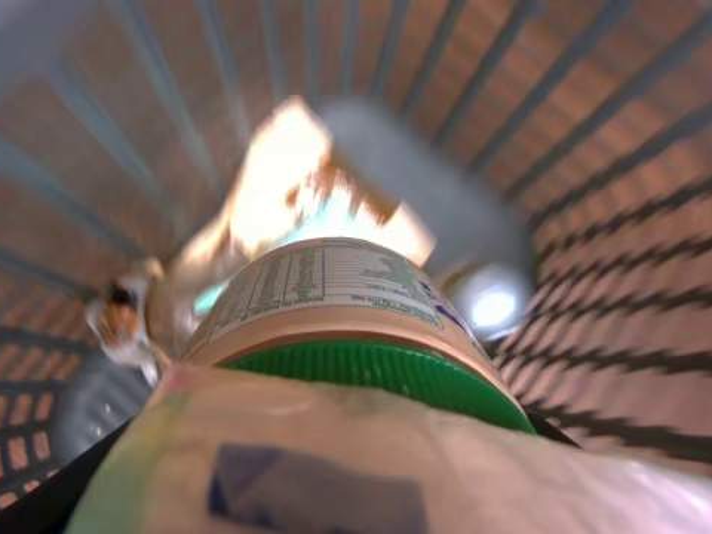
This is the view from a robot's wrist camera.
### Please verify whether the lens is less than 480 mm from the spot at [533, 343].
A: Yes
B: No
A

### What depth would a depth sensor at the camera report for the spot at [343, 74]?
A: 360 mm
B: 782 mm
C: 166 mm
D: 1697 mm
A

### How far off is the spot at [60, 422] from whoever took this picture?
A: 642 mm
B: 316 mm
B

